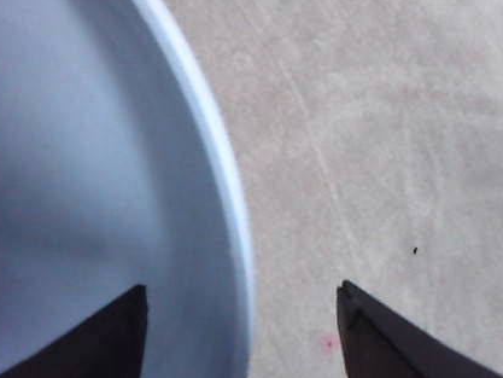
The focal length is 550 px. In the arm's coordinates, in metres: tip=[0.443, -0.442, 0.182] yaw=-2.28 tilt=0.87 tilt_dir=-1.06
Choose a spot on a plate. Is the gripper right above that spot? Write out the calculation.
Plate: at (5, 178)
Going straight down, the gripper lands at: (210, 341)
Offset right in the image ≈ -0.058 m
Offset up in the image ≈ 0.049 m
Image right, in the arm's axes = (cos(yaw), sin(yaw)) = (cos(-2.28), sin(-2.28)) = (-0.651, -0.759)
Image up, in the arm's axes = (-sin(yaw), cos(yaw)) = (0.759, -0.651)
Move = offset right × image right + offset up × image up = -0.058 × (-0.651, -0.759) + 0.049 × (0.759, -0.651) = (0.075, 0.012) m
Goal = tip + move = (0.443, -0.442) + (0.075, 0.012) = (0.518, -0.430) m
Distance to move = √(0.075² + 0.012²) = 0.076 m
Lined up (within 0.02 m)? 0.076 ≥ 0.02, so no
